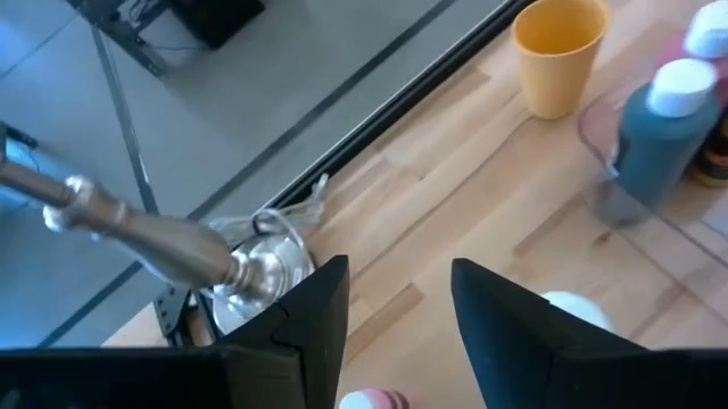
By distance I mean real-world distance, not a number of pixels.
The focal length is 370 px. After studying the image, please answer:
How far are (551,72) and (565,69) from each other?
0.041 ft

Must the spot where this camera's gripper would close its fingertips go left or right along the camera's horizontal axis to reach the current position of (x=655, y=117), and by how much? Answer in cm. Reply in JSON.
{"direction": "right", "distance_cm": 17.1}

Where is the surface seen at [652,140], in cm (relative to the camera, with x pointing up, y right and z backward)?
(4.3, 18.2, -23.2)

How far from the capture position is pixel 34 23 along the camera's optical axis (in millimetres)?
3912

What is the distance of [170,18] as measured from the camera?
2.87 metres

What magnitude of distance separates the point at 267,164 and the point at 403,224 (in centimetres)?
150.1

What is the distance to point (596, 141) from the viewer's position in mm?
385

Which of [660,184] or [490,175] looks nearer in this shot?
[660,184]

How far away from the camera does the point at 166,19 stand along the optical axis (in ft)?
9.50

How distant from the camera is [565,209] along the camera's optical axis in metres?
0.36

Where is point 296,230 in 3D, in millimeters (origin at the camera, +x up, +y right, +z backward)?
(-26, -83, -433)

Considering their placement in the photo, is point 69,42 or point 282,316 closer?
point 282,316

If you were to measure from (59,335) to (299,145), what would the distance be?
153.2cm

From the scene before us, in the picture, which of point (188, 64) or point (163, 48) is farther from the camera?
point (163, 48)

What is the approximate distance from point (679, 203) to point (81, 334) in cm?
228.9

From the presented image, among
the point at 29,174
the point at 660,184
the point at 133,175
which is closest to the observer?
the point at 29,174

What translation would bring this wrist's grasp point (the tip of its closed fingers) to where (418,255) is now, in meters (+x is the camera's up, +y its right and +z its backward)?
(-0.032, 0.045, -0.292)

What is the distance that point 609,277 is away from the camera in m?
0.33

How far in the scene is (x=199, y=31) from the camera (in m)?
2.39

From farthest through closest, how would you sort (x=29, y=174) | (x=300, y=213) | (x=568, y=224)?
(x=300, y=213)
(x=568, y=224)
(x=29, y=174)

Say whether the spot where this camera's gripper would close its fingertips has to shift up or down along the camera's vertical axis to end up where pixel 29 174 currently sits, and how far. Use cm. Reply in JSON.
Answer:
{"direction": "up", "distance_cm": 4.0}

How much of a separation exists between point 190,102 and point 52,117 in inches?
59.13

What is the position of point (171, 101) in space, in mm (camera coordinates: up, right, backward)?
(698, -1283, -2394)

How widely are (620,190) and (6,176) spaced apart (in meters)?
0.43

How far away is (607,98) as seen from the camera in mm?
402

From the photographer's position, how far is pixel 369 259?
0.42 m

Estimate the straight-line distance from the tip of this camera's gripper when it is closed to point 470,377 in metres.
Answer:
0.27
